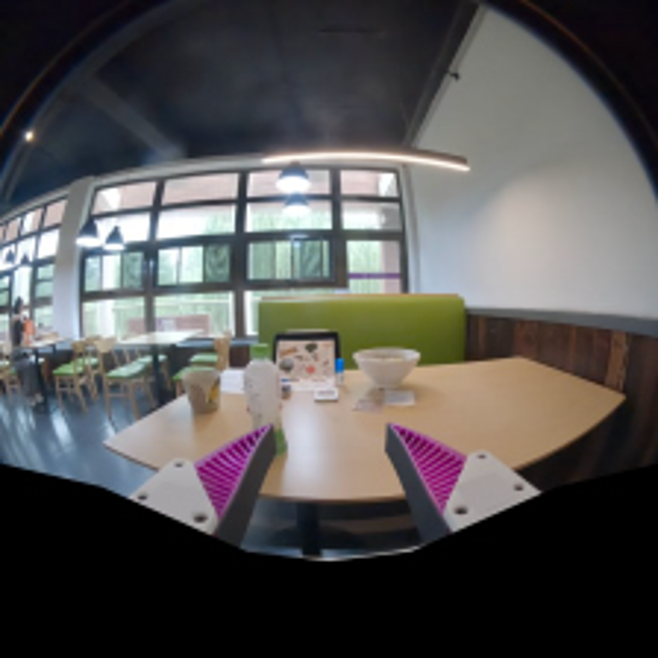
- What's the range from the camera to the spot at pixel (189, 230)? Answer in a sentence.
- The spot at pixel (189, 230) has a depth from the camera of 302.9 cm.
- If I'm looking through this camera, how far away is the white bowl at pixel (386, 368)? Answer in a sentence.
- Seen from the camera, the white bowl at pixel (386, 368) lies at a depth of 67.3 cm.
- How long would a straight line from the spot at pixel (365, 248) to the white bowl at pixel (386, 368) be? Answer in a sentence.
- The actual distance between the spot at pixel (365, 248) and the white bowl at pixel (386, 368) is close to 302.2 cm.
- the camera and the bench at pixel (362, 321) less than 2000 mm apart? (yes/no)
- yes
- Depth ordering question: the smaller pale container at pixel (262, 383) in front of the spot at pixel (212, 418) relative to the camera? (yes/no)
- yes
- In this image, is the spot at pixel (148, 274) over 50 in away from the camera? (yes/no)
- yes
